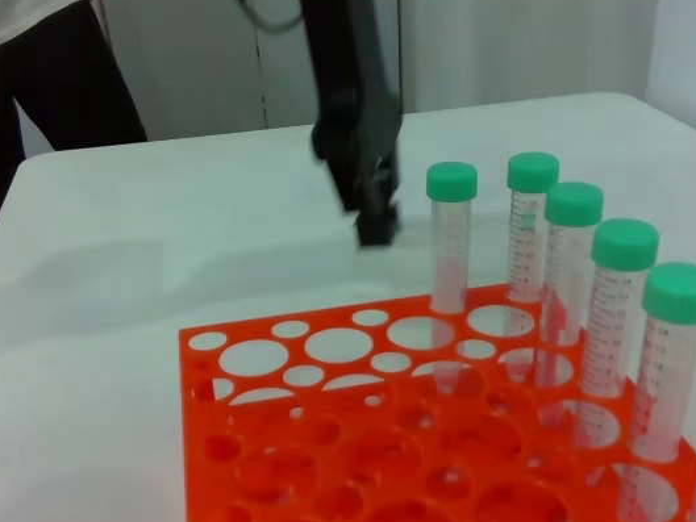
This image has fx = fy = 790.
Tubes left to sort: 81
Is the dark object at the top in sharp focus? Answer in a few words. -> No, it's blurry.
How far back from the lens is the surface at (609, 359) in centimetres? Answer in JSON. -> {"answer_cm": 28.8}
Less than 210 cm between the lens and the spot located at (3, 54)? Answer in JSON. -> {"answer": true}
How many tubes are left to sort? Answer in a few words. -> 81 tubes
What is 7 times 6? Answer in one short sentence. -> Seven times six is 42.
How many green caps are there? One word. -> Five
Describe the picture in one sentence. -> A red rack holding clear tubes with green caps sits on a white table, with a blurry dark object above it.
